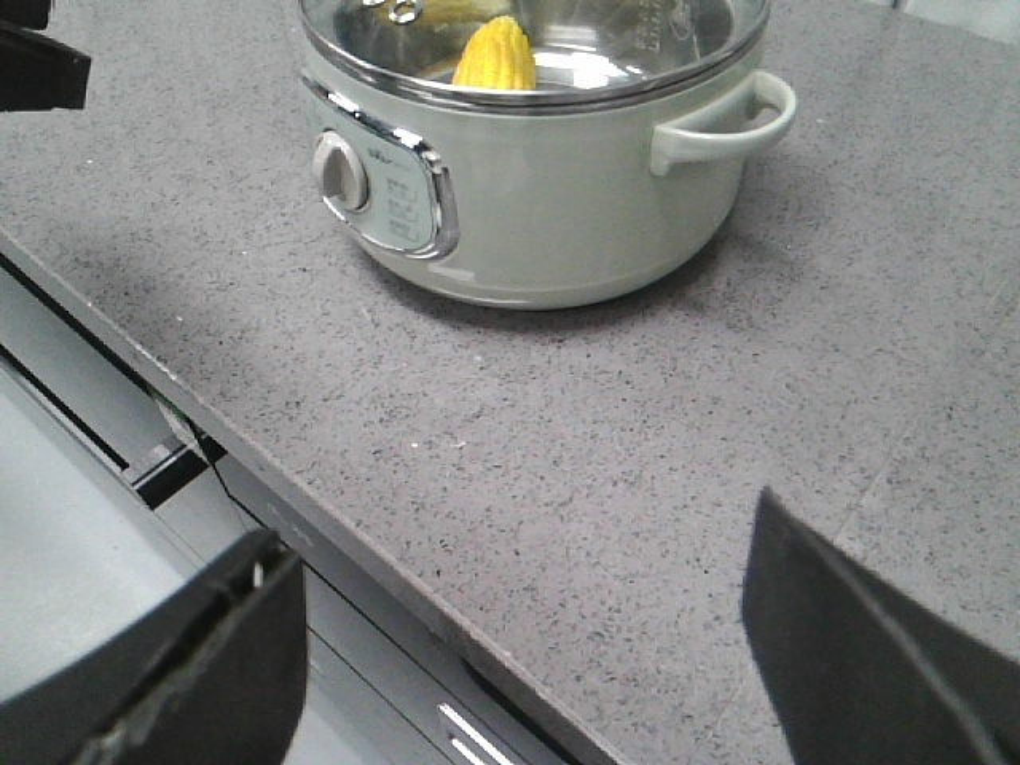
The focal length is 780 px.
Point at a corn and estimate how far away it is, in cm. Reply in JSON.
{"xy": [498, 59], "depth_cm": 43.9}
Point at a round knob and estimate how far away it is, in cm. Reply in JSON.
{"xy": [338, 168], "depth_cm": 37.6}
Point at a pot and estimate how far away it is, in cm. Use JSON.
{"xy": [558, 195], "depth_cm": 35.4}
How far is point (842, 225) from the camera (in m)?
0.485
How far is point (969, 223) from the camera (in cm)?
48.4
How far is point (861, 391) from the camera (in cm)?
39.9
